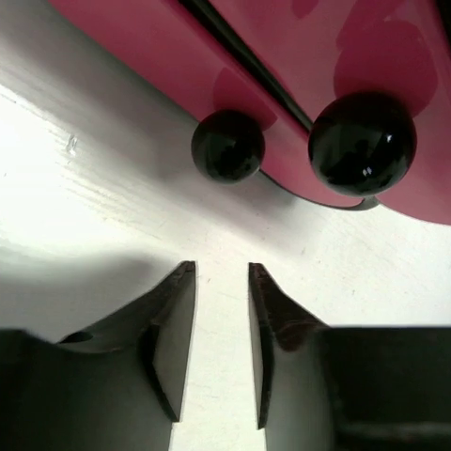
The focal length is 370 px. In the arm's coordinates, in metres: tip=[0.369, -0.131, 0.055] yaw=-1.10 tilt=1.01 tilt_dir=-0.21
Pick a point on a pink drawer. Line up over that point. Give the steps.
Pink drawer: at (328, 49)
Spot straight below the gripper: (160, 252)
Error right in the picture ≈ -0.007 m (measured parallel to the ground, though from here the point appears right of the landing spot)
Error up in the picture ≈ 0.073 m
Picture right, in the arm's axes = (cos(yaw), sin(yaw)) = (cos(-1.10), sin(-1.10)) = (0.454, -0.891)
Picture up, in the arm's axes = (-sin(yaw), cos(yaw)) = (0.891, 0.454)
Move = error right * picture right + error up * picture up = -0.007 * (0.454, -0.891) + 0.073 * (0.891, 0.454) = (0.062, 0.039) m
Target = tip + move = (0.369, -0.131) + (0.062, 0.039) = (0.431, -0.092) m
Distance to move = sqrt(0.062^2 + 0.039^2) = 0.073 m
Lined up before moving (within 0.02 m)? 0.073 >= 0.02, so no
